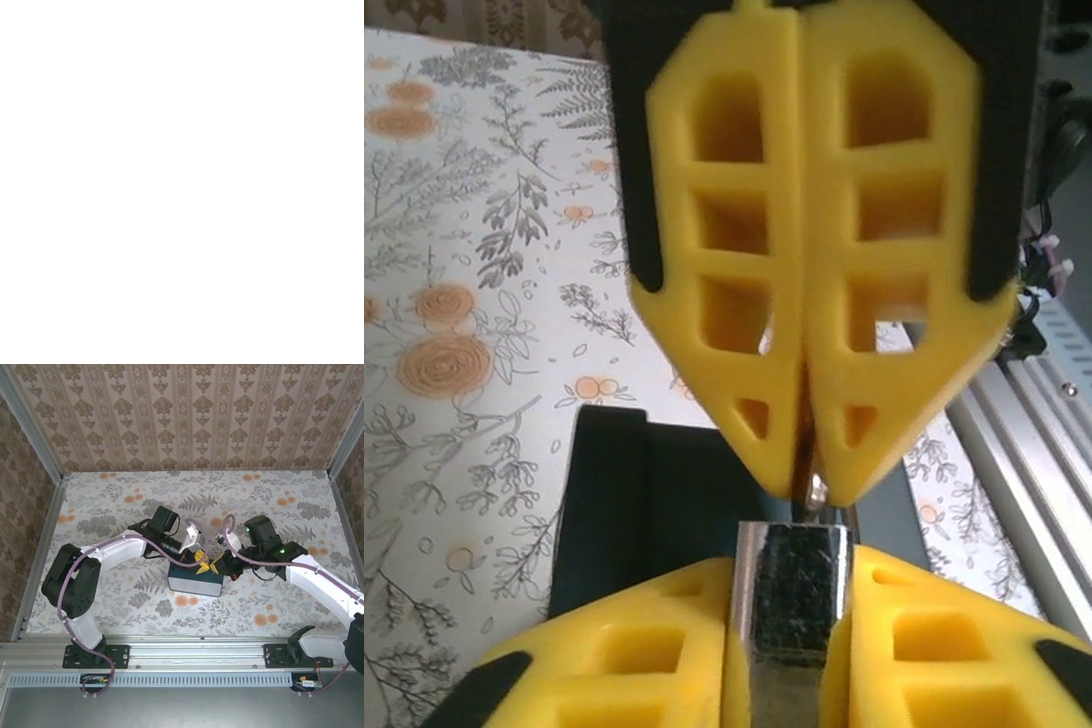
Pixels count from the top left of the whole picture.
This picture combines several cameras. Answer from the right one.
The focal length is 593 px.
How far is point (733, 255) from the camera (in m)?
0.075
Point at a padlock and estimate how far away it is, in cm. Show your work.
Position in the image: (795, 654)
Opposite edges: (731, 612), (839, 621)
Apparent size = √((839 − 731)² + (621 − 612)²) = 108 px
Actual size ≈ 1.3 cm
Depth = focal length × actual size ÷ apparent size = 593 × 1.3 ÷ 108 = 7.1 cm
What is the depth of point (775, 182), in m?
0.071
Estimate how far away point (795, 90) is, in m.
0.067
